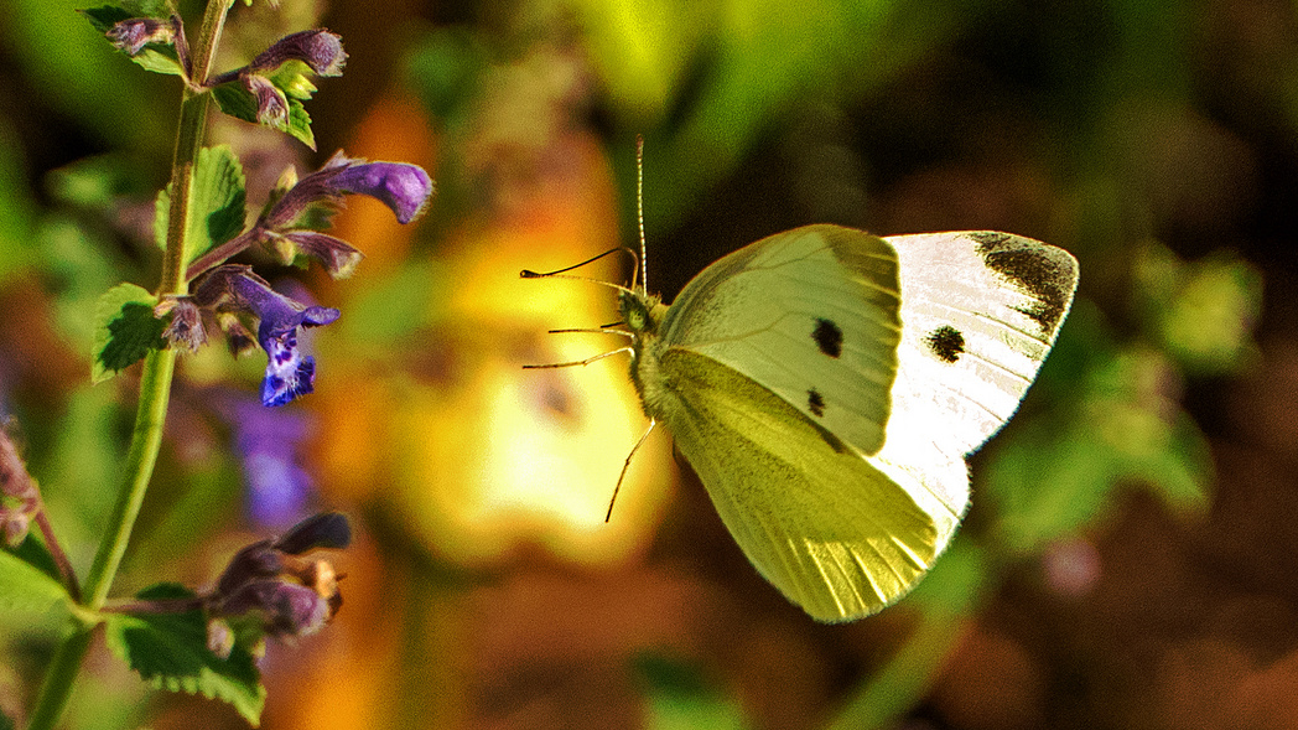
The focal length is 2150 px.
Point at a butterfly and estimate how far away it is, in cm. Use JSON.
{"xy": [844, 393], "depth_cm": 17.2}
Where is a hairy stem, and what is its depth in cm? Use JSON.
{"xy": [123, 505], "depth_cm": 13.9}
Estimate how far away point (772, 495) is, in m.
0.184
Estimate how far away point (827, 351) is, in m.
0.173
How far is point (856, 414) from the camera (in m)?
0.170
